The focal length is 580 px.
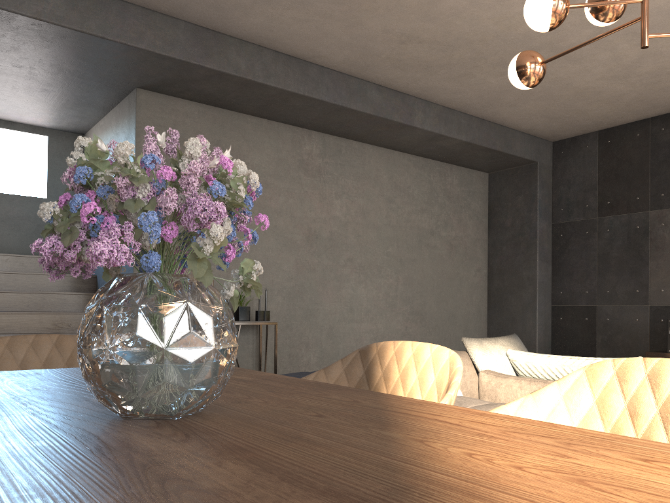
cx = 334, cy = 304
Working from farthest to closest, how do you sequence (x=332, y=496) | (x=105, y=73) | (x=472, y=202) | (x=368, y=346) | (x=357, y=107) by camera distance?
1. (x=472, y=202)
2. (x=357, y=107)
3. (x=105, y=73)
4. (x=368, y=346)
5. (x=332, y=496)

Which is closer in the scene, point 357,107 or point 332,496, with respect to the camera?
point 332,496

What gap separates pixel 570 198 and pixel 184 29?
15.9 feet

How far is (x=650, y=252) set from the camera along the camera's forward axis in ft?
20.4

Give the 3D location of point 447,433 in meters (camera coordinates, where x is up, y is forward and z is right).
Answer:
(-0.16, 0.70, 0.13)

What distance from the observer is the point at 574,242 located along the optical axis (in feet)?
22.8

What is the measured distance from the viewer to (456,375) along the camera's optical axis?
1.37 m

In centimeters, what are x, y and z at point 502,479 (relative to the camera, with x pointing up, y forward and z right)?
(-15, 51, 15)

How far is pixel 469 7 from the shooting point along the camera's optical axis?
160 inches

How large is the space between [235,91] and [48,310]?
2.53m

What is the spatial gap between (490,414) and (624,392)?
430 mm

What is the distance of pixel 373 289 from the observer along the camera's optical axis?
6.38 m

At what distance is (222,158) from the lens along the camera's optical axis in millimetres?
753

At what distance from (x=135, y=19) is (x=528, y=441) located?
4.34 meters

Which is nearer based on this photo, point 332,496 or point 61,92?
point 332,496

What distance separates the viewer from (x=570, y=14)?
13.6 ft

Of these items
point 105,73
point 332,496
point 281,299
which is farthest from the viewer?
point 281,299

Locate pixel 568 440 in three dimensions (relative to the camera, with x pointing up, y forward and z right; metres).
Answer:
(-0.16, 0.67, 0.27)

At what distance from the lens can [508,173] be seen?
734 centimetres

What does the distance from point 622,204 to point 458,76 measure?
2.62 meters

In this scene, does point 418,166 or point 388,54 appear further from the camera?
point 418,166

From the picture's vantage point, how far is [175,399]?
732 mm

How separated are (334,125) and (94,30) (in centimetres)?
243
